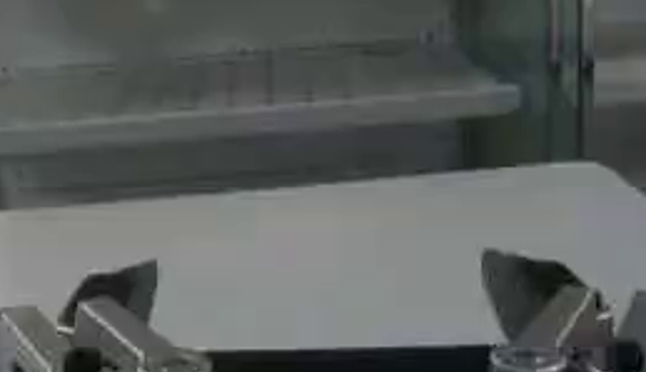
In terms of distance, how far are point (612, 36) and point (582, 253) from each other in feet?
3.472

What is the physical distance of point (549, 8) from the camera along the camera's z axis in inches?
42.78

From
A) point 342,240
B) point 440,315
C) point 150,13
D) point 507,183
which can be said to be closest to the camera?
point 440,315

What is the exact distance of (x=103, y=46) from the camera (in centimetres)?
152.4

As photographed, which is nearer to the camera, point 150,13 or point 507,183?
point 507,183

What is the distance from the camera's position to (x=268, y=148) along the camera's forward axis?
1.554m

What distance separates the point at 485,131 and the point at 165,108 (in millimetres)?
574

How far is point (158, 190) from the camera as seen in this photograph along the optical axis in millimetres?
1581

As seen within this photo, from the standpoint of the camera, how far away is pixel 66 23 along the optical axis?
1.506 m

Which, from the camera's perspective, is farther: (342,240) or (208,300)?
(342,240)

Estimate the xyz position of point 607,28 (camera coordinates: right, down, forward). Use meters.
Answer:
(0.525, -0.291, 1.512)

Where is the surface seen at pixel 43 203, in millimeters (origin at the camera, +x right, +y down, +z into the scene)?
(-533, 32, 1572)

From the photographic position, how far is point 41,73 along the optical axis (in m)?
1.500

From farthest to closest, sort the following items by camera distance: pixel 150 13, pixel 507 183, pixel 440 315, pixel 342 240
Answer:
pixel 150 13
pixel 507 183
pixel 342 240
pixel 440 315

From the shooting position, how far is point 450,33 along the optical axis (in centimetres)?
154.7

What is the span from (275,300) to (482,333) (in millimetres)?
122

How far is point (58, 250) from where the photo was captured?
23.06 inches

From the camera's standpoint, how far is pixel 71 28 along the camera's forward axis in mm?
1510

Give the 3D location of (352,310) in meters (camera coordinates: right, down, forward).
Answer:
(0.017, 0.069, 0.475)

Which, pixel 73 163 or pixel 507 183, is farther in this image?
pixel 73 163

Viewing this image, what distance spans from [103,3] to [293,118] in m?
0.529

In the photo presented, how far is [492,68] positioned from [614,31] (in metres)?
0.315

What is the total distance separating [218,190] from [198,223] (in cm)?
98.0
